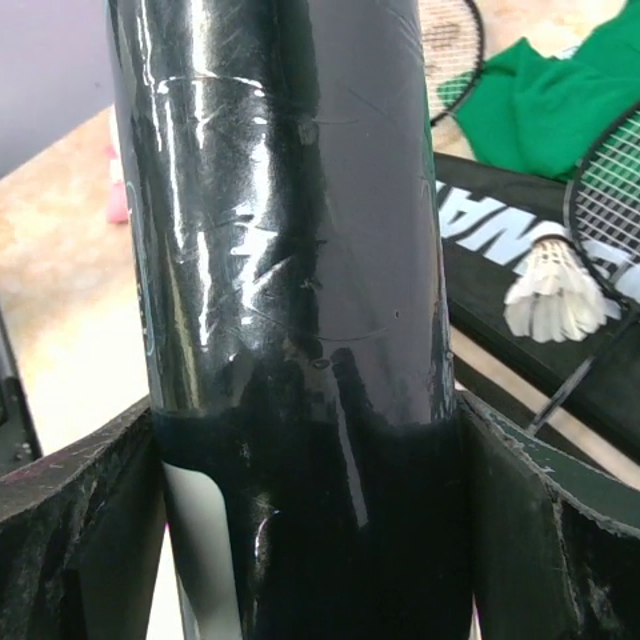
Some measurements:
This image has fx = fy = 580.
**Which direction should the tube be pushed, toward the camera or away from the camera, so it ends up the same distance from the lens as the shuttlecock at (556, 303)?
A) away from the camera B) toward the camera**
A

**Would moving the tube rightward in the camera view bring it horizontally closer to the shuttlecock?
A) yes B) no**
A

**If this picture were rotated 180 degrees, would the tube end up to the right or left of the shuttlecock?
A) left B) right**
B

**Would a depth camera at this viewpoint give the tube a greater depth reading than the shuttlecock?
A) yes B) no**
B

